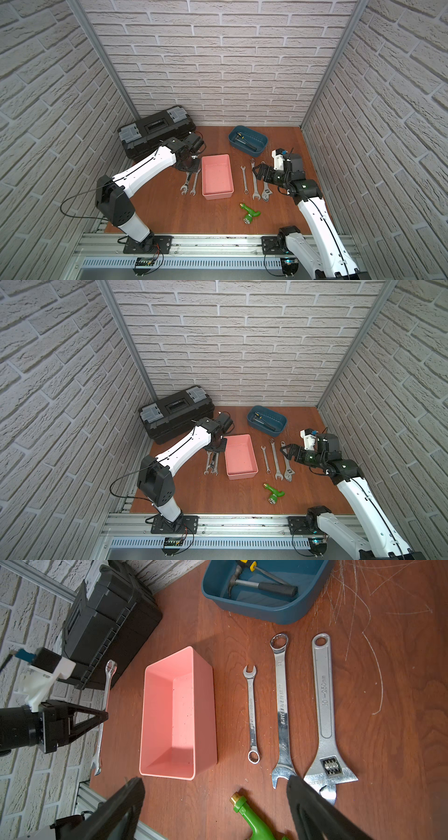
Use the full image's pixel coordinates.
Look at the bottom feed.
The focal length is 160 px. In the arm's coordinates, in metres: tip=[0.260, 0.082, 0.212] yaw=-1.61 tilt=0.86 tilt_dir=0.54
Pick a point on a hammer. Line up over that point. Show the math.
Hammer: at (264, 583)
Going straight down, the gripper lands at: (283, 756)
Error right in the picture ≈ -0.011 m
Error up in the picture ≈ 0.319 m
Picture right, in the arm's axes = (cos(yaw), sin(yaw)) = (cos(-1.61), sin(-1.61)) = (-0.039, -0.999)
Picture up, in the arm's axes = (-sin(yaw), cos(yaw)) = (0.999, -0.039)
Move = error right × picture right + error up × picture up = -0.011 × (-0.039, -0.999) + 0.319 × (0.999, -0.039) = (0.319, -0.001) m
Target = tip + move = (0.260, 0.082) + (0.319, -0.001) = (0.579, 0.081) m
Distance to move = √(0.319² + (-0.001)²) = 0.319 m
Lined up before moving (within 0.02 m)? 0.319 ≥ 0.02, so no
